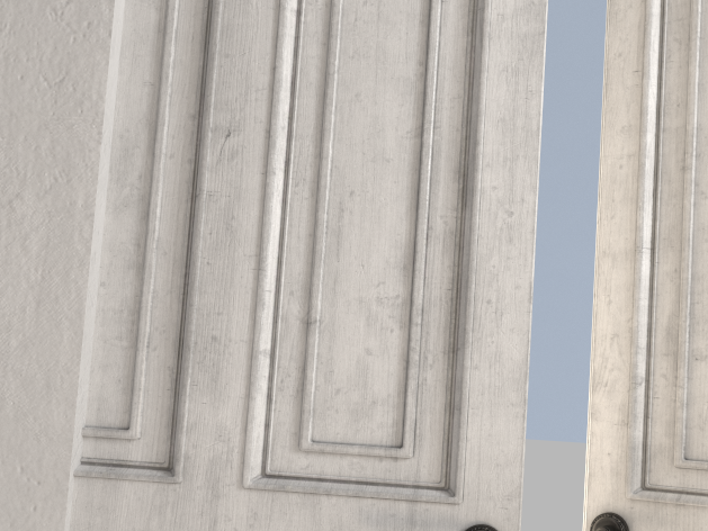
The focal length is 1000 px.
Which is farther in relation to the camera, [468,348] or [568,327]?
[568,327]

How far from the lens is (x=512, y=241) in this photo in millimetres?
1706

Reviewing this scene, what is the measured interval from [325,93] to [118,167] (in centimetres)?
41

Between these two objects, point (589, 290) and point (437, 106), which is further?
point (589, 290)

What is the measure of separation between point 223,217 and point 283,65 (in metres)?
0.29

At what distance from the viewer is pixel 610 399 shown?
200 cm

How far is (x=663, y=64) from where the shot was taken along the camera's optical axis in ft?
6.76

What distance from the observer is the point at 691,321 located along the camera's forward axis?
1951 mm

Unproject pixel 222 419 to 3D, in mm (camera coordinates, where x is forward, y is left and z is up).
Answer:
(1756, 229, -269)

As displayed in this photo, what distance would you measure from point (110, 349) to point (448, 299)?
62cm

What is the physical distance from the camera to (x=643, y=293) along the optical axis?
6.57ft

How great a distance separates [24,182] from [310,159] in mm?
523

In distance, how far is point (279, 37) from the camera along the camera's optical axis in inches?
72.2

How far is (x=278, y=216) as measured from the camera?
5.92 ft

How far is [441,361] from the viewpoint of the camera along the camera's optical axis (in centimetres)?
172

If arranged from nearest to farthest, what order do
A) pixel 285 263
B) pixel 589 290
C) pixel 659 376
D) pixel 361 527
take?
1. pixel 361 527
2. pixel 285 263
3. pixel 659 376
4. pixel 589 290

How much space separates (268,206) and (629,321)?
0.77 metres

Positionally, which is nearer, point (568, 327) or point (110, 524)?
point (110, 524)

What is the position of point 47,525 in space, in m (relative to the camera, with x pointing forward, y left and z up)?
(1.77, 0.53, -0.45)

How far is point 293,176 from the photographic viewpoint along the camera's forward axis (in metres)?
1.82

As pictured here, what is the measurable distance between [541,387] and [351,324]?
1635 inches

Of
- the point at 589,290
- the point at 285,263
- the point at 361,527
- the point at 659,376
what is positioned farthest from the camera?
the point at 589,290

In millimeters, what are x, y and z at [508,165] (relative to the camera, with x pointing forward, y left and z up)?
(1726, -268, 173)
